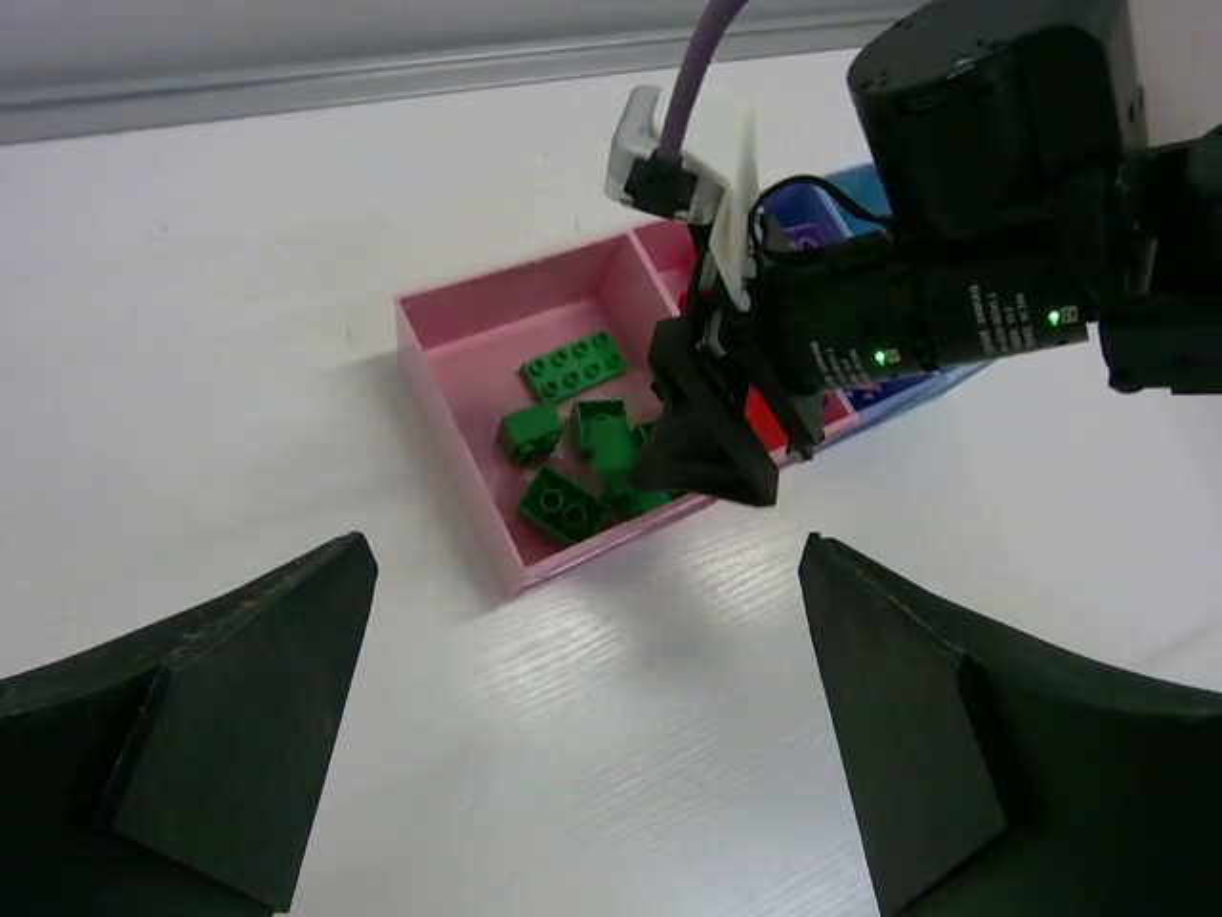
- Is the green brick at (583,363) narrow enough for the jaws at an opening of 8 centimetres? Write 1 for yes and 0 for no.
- 1
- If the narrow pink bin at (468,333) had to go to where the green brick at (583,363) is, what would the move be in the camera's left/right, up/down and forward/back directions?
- 7.2 centimetres to the right / 1.8 centimetres down / 0.9 centimetres forward
